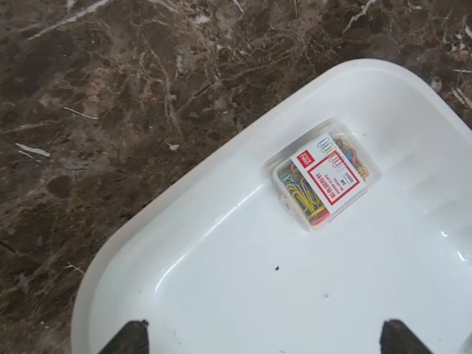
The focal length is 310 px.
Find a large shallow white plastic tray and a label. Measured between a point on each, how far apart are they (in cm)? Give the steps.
Large shallow white plastic tray: at (264, 339), depth ≈ 21.3 cm
Label: at (320, 161), depth ≈ 22.9 cm
Gap across the image ≈ 12.1 cm
Depth gap = 22.9 - 21.3 = 1.6 cm
Straight-line distance = √(gap across the image² + depth gap²) = √(12.1² + 1.6²) = 12.2 cm
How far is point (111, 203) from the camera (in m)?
0.231
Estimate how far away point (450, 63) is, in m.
0.302
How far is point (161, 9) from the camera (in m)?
0.281
